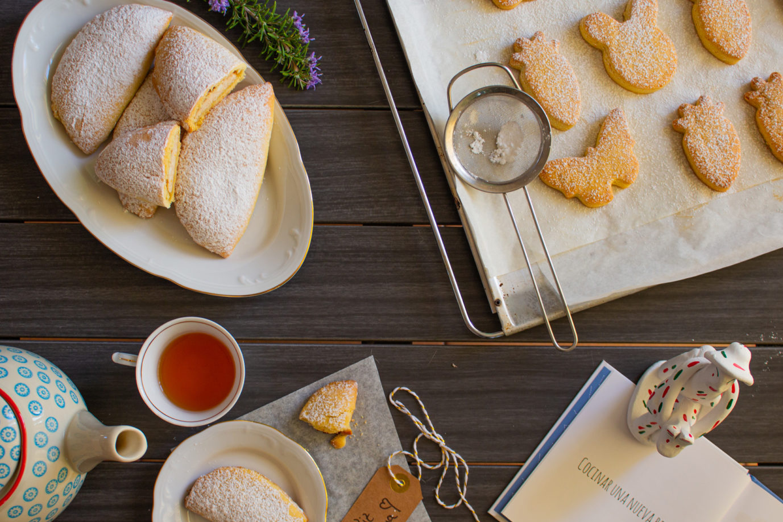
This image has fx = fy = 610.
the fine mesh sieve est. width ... 8.6 cm.
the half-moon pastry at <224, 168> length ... 13.3 cm.
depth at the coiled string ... 51.3 cm.
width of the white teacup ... 8.4 cm.
